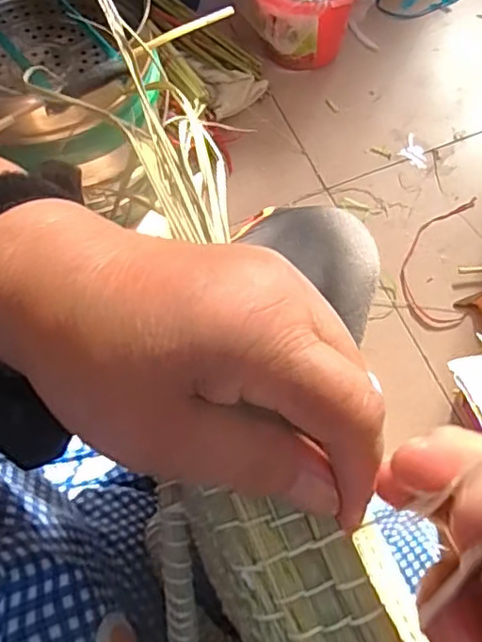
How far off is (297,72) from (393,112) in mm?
206

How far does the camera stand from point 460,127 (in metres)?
0.99

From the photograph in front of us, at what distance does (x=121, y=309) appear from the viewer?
167 mm

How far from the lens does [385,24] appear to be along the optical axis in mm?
1110

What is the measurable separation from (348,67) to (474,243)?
0.44 metres

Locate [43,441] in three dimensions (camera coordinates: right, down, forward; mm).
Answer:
(-69, 40, 240)

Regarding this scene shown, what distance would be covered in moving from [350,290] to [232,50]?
74.7cm

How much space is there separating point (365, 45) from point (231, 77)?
0.30m

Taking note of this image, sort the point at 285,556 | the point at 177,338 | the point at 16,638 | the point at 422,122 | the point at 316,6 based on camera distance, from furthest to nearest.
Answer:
the point at 422,122
the point at 316,6
the point at 16,638
the point at 285,556
the point at 177,338

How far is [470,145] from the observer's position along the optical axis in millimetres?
976

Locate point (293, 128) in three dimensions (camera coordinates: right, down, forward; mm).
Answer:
(93, -350, 1011)

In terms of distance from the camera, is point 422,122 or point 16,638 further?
point 422,122

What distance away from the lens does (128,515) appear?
1.259 feet

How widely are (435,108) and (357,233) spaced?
668 millimetres

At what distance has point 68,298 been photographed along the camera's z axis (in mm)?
173

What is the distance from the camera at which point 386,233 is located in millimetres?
922

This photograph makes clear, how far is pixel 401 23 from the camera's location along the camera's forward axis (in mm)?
1115

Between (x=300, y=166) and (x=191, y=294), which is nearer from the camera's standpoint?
(x=191, y=294)

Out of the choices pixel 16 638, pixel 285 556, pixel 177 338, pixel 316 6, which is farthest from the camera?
pixel 316 6

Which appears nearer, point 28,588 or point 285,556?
point 285,556

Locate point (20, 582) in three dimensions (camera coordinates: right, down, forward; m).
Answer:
(-0.068, 0.079, 0.224)

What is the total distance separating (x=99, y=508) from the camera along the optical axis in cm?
38.2
